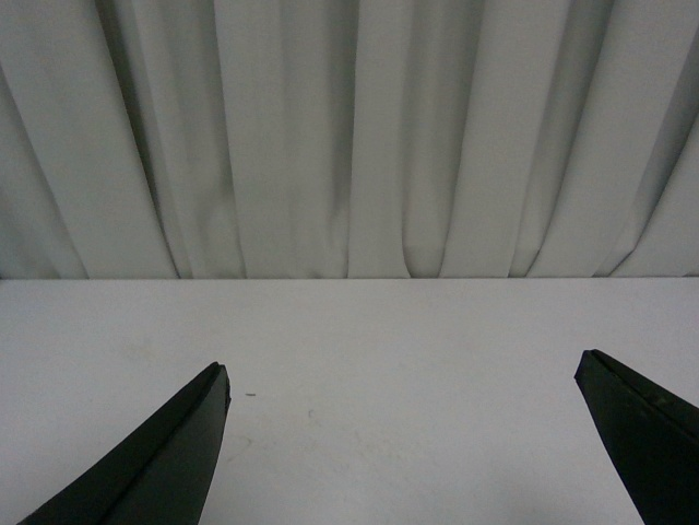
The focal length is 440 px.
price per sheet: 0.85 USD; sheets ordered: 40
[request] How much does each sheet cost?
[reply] Each sheet costs 0.85 USD.
[request] depth of the point at x=350, y=131
No need to be exact.
[reply] It's about 51 centimetres away.
[request] Depth estimate for the point at x=155, y=131, please. No need to be exact.
[reply] Approximately 51 centimetres.
[request] I need to know which of the point at x=267, y=354 and the point at x=294, y=273 is farther from the camera.
[reply] The farther one is the point at x=294, y=273.
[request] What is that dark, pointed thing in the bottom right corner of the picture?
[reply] It looks like one of the gripper's fingers.
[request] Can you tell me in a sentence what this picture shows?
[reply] Two dark gripper fingers reach in from the lower corners over a nearly bare white surface, with pale grey pleated fabric hanging behind it.
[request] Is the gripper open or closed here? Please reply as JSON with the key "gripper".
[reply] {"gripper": "open"}
